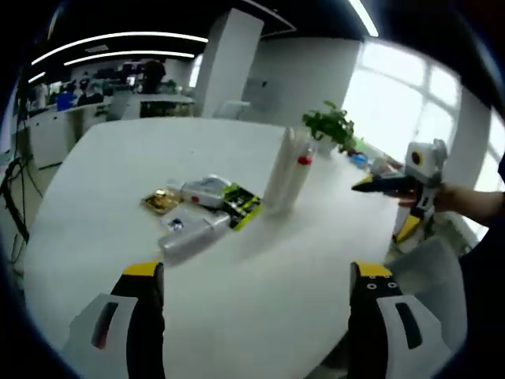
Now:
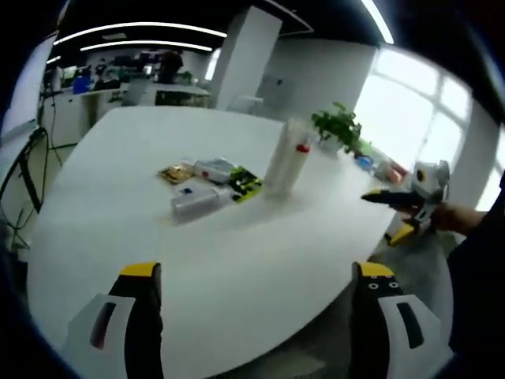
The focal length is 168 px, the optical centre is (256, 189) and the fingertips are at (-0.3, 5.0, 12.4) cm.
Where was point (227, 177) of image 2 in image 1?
[220, 200]
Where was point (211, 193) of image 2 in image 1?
[204, 225]
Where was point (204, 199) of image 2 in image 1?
[196, 235]
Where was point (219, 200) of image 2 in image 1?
[214, 232]
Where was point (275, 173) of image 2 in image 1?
[276, 190]
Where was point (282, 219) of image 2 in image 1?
[286, 243]
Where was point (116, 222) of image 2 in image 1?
[103, 268]
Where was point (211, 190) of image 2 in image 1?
[204, 221]
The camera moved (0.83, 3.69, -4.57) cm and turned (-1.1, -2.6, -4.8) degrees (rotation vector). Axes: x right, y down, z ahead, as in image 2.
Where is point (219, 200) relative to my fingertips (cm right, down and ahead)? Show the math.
In image 1: (214, 232)
Lens distortion: small
Corrected for the turn = (214, 232) rotated by (1.1, 2.6, 4.8) degrees = (219, 225)
Shift in y = 225 - 200 = 25 px
Pixels from centre = 225 - 189 = 36 px
Depth = (focal length * move down - pixels from centre * move ahead) / shift = (168 * 3.69 - 36 * (-4.57)) / 25 = (619.92 - (-164.52)) / 25 = 784.44 / 25 = 31.4 cm
Right of the camera: about -7.0 cm
Down from the camera: about 2.2 cm
From the fingertips = (right, down, depth) - fingertips = (-7.0, 2.2, 31.4) - (-0.3, 5.0, 12.4) = (-6.7, -2.8, 19.0) cm
Between the fingers? no
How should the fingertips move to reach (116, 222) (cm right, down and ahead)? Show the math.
In image 1: (103, 268)
Lens distortion: too large to triangulate
Depth by eye: about 20.0 cm
Right of the camera: about -22.9 cm
Down from the camera: about 5.4 cm
From the fingertips = (right, down, depth) - fingertips = (-22.9, 5.4, 20.0) - (-0.3, 5.0, 12.4) = (-22.6, 0.4, 7.6) cm
Between the fingers? no
